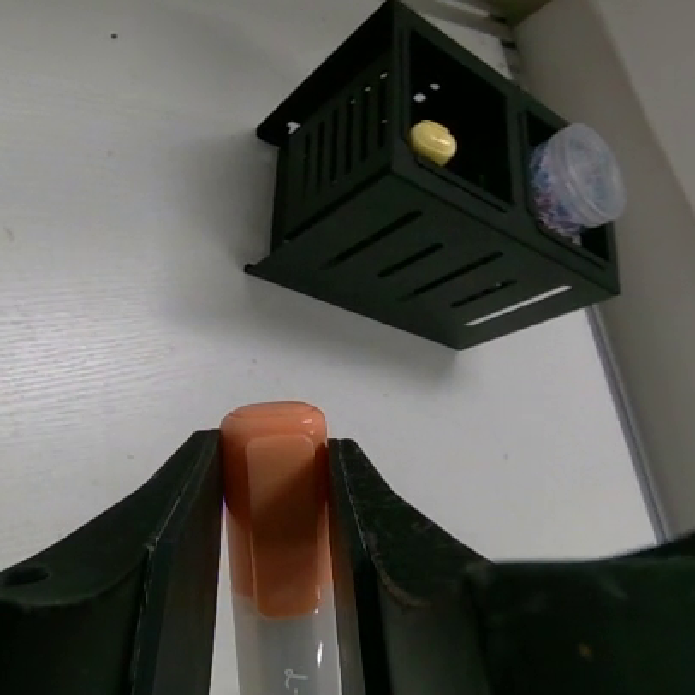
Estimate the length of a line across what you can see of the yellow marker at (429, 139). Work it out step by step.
True span ≈ 2.3 cm
Opposite edges: (411, 130), (453, 152)
Apparent span = √((453 - 411)² + (152 - 130)²) = 47 px
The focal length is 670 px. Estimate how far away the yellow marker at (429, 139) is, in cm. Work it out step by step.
Depth = focal length × true span / apparent span = 670 × 2.3 / 47 = 32.8 cm
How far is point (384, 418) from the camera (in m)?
0.44
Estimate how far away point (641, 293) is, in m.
0.65
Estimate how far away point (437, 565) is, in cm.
7.6
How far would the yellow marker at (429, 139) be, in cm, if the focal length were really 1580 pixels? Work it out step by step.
Depth = focal length × true span / apparent span = 1580 × 2.3 / 47 = 77.3 cm
